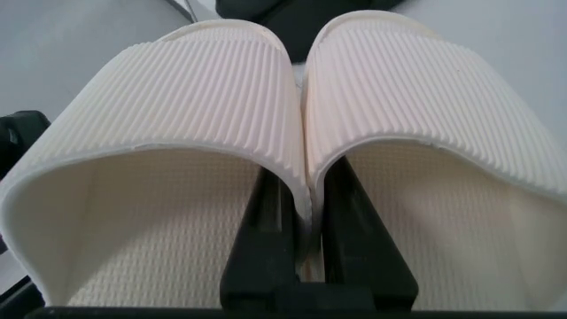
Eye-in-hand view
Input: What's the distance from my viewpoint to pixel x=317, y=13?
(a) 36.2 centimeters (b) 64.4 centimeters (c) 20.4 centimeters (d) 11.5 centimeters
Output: a
